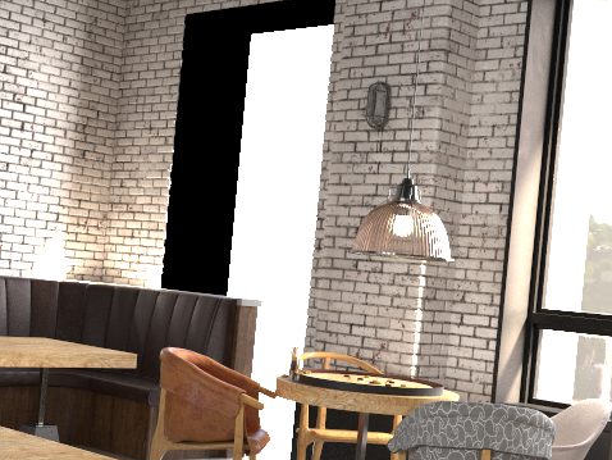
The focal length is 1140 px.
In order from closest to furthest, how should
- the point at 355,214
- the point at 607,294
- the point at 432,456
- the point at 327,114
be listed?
the point at 432,456 → the point at 607,294 → the point at 355,214 → the point at 327,114

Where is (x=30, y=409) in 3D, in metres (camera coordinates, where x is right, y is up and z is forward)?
(-1.95, -1.27, 7.92)

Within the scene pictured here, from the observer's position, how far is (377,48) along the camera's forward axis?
733 centimetres

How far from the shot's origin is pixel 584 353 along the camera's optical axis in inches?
270

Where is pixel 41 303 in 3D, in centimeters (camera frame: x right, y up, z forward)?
(-199, -55, 848)

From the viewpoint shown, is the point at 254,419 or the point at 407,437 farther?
the point at 254,419

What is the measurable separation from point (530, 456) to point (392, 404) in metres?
1.07

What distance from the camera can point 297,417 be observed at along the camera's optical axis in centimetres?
788

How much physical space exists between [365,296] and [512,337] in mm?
946

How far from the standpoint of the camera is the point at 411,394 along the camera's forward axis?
17.9 ft

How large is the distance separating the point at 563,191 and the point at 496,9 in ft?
3.95

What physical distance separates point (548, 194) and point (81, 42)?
13.9 ft

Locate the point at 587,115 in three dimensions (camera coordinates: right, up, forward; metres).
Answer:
(1.70, 0.69, 7.00)

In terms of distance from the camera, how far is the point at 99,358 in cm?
683

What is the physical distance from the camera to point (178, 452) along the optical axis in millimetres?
7741

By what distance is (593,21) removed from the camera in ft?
23.1

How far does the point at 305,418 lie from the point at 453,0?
271 centimetres

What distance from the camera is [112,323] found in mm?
8518

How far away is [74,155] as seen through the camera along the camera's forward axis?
9.33 metres

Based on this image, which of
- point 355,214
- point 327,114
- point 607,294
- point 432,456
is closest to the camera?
point 432,456

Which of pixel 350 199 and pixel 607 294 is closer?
pixel 607 294

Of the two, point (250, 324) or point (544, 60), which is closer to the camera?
point (544, 60)

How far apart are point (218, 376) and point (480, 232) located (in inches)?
80.3
